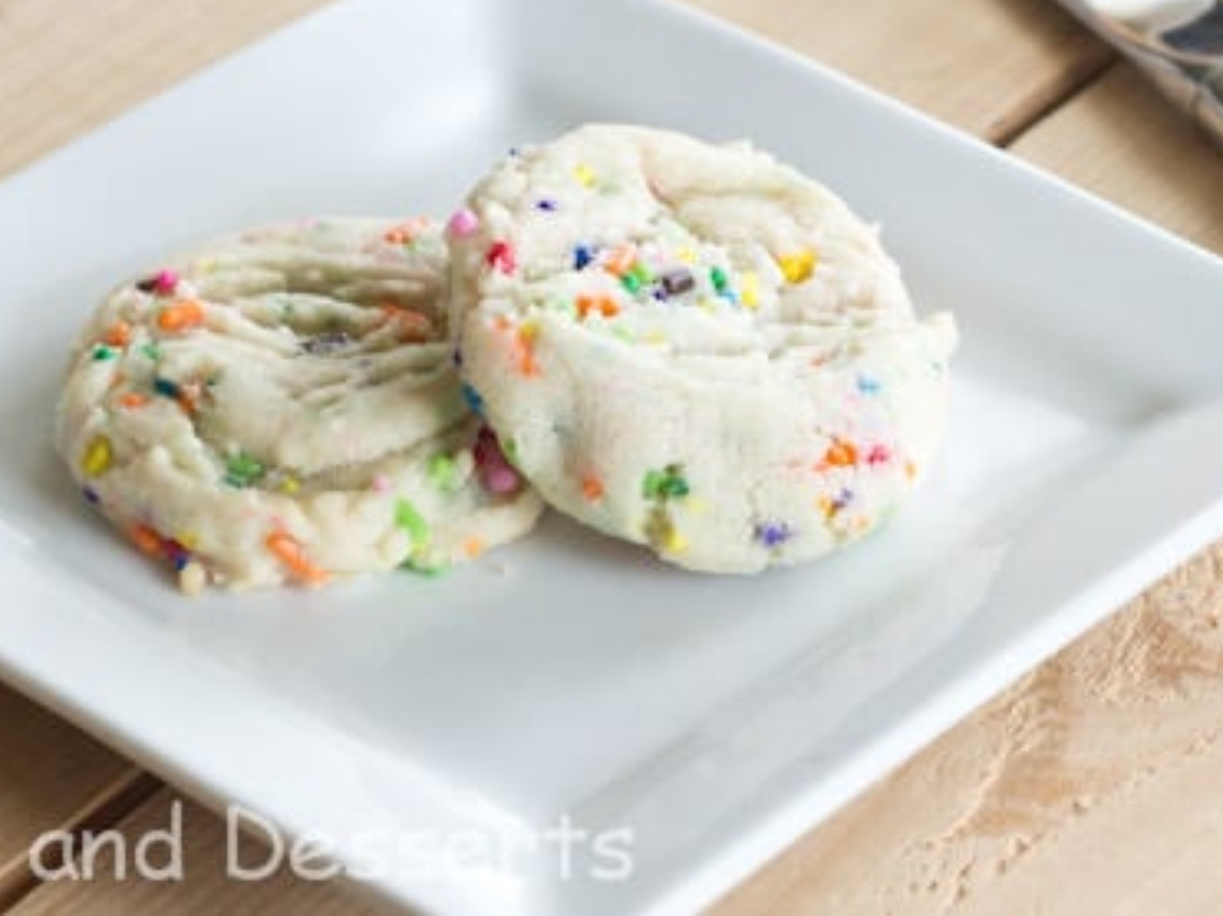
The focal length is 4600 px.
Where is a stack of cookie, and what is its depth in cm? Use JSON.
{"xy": [519, 377], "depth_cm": 49.1}
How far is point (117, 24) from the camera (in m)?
0.63
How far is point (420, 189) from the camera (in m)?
0.57
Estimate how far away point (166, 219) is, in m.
0.56
